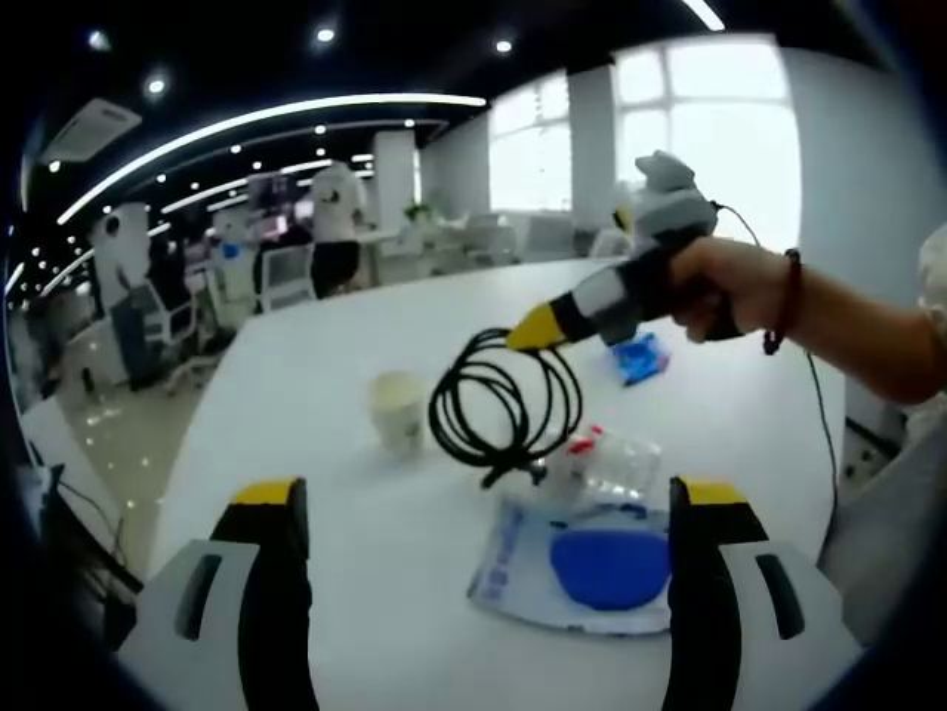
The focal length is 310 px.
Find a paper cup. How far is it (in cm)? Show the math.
Pixel: (395, 393)
Opposite edges: (397, 372), (397, 454)
Size in the image = 454 - 372 = 82 px
Real size ~ 8.8 cm
Distance = focal length * real size / size in the image = 310 * 8.8 / 82 = 33.3 cm
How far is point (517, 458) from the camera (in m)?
0.248
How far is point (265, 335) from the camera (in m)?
0.674
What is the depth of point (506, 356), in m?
0.534
